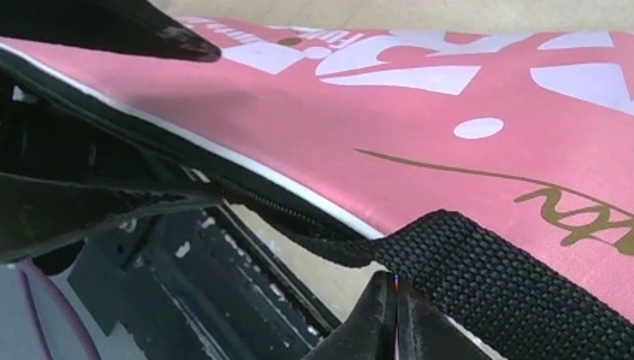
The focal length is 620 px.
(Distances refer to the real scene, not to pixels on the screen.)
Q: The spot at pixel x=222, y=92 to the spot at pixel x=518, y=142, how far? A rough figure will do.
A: Estimated: 0.11 meters.
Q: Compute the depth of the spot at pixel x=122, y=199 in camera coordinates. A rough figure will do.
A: Depth: 0.20 meters.
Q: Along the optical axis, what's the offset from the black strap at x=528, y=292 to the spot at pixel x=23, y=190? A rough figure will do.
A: About 0.03 meters further away.
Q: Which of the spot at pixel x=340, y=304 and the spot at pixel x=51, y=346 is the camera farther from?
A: The spot at pixel x=51, y=346 is farther.
